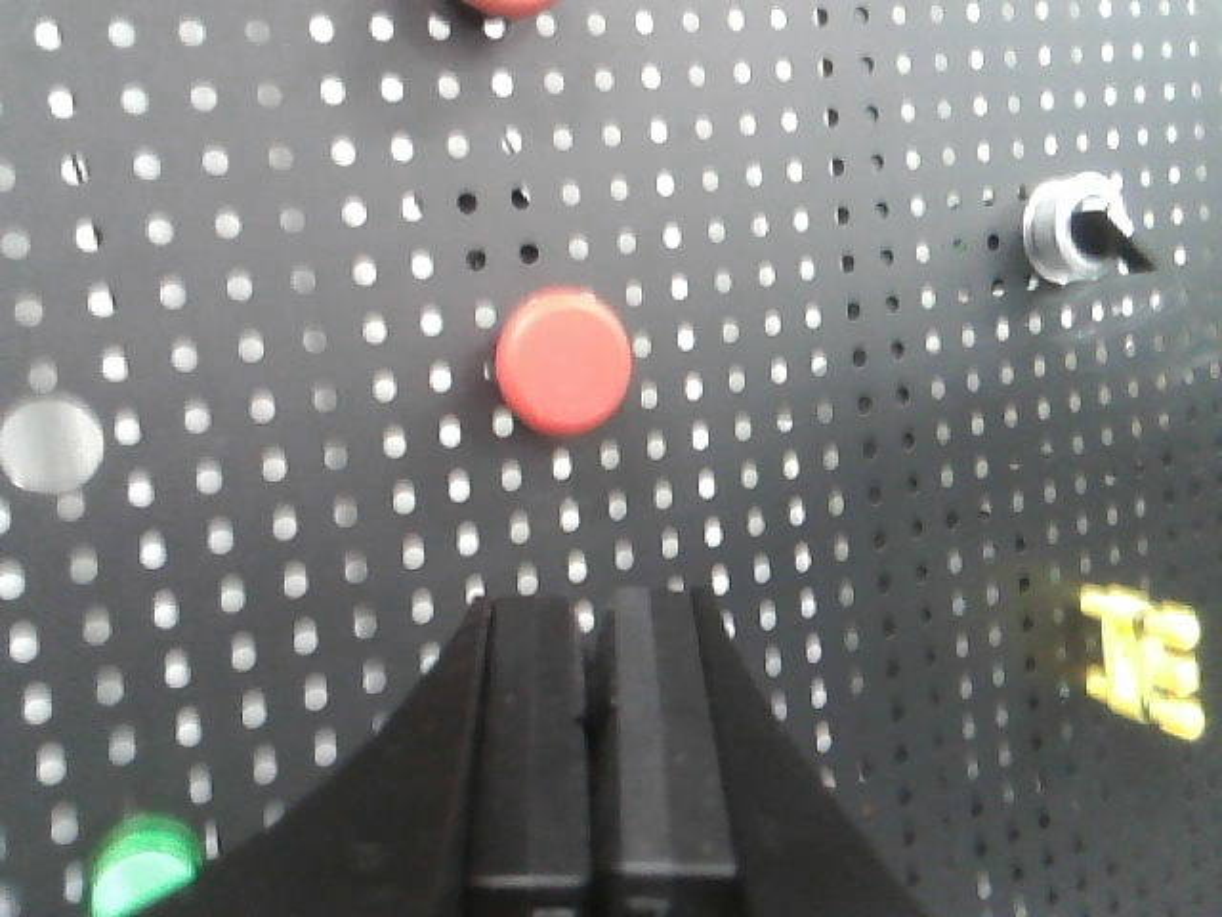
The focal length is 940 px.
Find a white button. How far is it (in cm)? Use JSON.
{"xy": [48, 446], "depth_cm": 22.9}
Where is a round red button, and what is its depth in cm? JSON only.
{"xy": [564, 362], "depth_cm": 25.6}
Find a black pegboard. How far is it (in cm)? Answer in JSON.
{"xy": [860, 497], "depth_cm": 32.3}
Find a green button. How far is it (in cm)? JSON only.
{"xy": [144, 862], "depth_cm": 23.2}
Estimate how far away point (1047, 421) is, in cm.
35.6
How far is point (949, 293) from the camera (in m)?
0.332
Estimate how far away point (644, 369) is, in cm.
28.5
